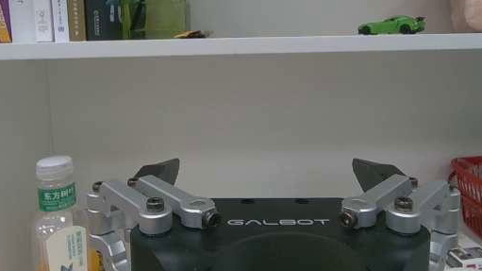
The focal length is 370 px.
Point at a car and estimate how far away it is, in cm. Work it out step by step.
Pixel: (392, 25)
Endpoints: (360, 25), (425, 25)
Span in pixels = 425 - 360 = 65 px
True span ≈ 7.9 cm
Depth = focal length * true span / span in pixels = 370 * 7.9 / 65 = 45.0 cm
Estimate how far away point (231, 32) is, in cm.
65.3
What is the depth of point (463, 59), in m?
0.689
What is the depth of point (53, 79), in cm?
64.2
